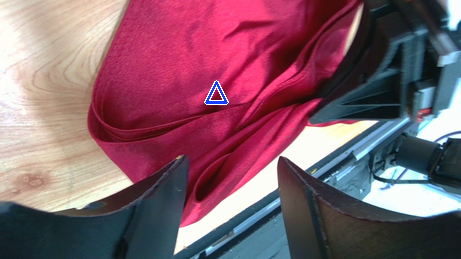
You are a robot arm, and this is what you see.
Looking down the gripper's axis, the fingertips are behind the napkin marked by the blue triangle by 6.0 centimetres.
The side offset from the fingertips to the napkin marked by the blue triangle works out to 1.3 centimetres to the left.
